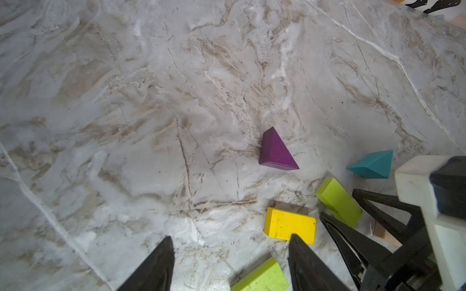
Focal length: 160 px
Question: Is the green brick located at (334, 196) less than 29 centimetres from the gripper's fingertips?
Answer: yes

Question: Quick one: fingertip distance to the yellow brick located at (285, 223)? Give it in cm.
Answer: 12.4

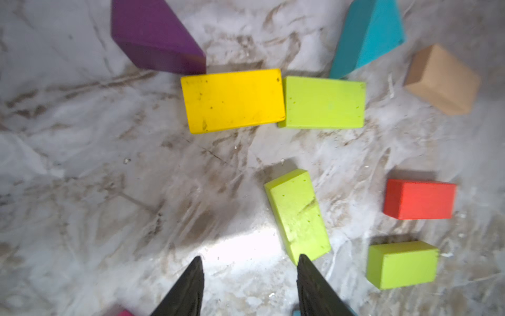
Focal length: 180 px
Question: Is the lime brick located at (325, 103) less than 4.9 centimetres from the gripper's fingertips?
Answer: no

Question: Quick one: fingertip distance to the green brick located at (290, 191)? Give it in cm.
Answer: 4.8

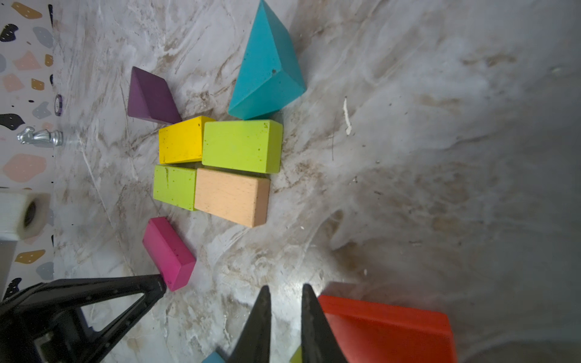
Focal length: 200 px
Question: Is the green brick located at (243, 145) less than 18 centimetres from the gripper's fingertips?
Answer: yes

